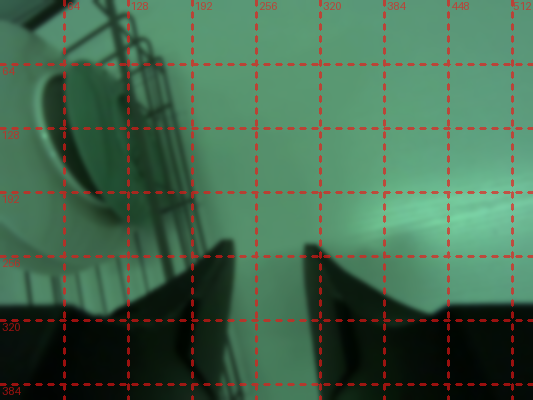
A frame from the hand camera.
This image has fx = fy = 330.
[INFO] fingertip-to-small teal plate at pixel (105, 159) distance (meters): 0.161
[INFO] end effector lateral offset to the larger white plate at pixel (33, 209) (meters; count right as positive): -0.153
